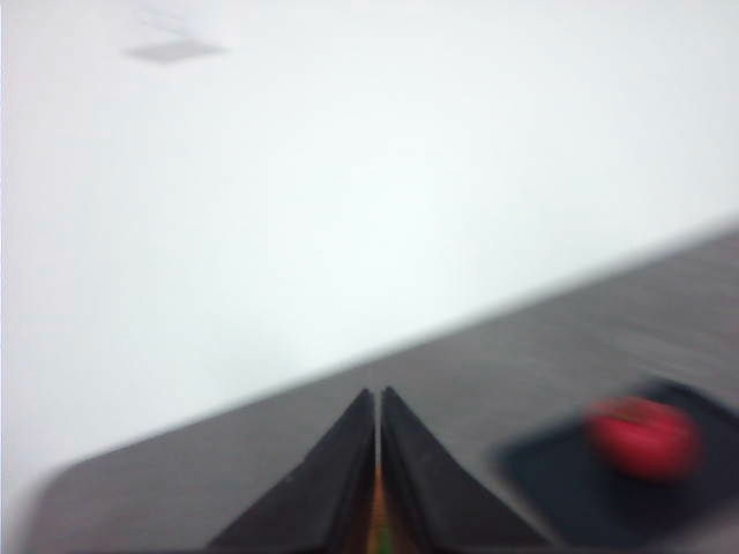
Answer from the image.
Query: Find the distance between the spot at (589, 455) and the camera. Reply in plain English.
Result: 23.1 inches from the camera.
Query: Estimate the distance from the camera to the tomato at (643, 439). Reply in plain English.
Result: I'd say 20.7 inches.
Query: Report the depth value at the spot at (415, 119). Reply in plain English.
Result: About 29.9 inches from the camera.
Query: depth of the spot at (218, 118)
Reply in plain English.
Result: Depth: 26.7 inches.
Query: Estimate how far from the lens the spot at (154, 299) is. Reply in plain English.
Result: 27.4 inches.
Query: Find the distance between the spot at (82, 196) and the camera. Reply in plain English.
Result: Close to 25.4 inches.
